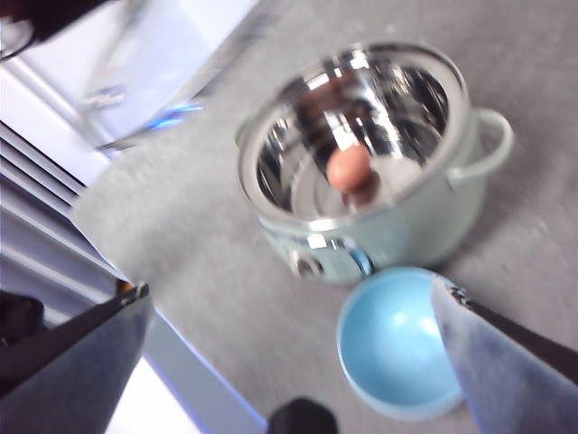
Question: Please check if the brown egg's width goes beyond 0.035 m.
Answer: Yep.

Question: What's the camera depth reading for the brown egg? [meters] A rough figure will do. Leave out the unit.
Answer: 0.44

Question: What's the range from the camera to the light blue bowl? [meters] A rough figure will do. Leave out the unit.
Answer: 0.38

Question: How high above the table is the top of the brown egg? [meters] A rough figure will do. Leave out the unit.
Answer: 0.09

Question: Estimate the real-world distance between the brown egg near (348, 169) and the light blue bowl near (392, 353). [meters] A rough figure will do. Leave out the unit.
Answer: 0.19

